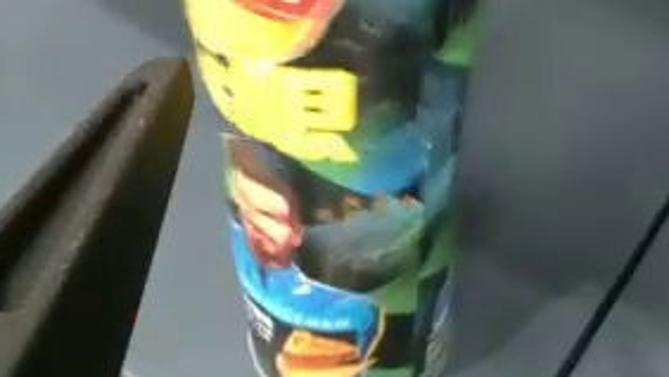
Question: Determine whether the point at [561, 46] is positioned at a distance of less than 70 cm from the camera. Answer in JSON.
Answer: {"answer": true}

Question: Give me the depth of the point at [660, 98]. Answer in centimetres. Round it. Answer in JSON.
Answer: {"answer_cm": 36}

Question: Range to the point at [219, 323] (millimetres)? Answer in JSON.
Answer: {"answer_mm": 289}

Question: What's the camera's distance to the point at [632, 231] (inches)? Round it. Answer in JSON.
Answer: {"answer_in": 12}

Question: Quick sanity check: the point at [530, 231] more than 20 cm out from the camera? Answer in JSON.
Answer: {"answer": true}

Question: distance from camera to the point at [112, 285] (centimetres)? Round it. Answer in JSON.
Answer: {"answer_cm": 10}

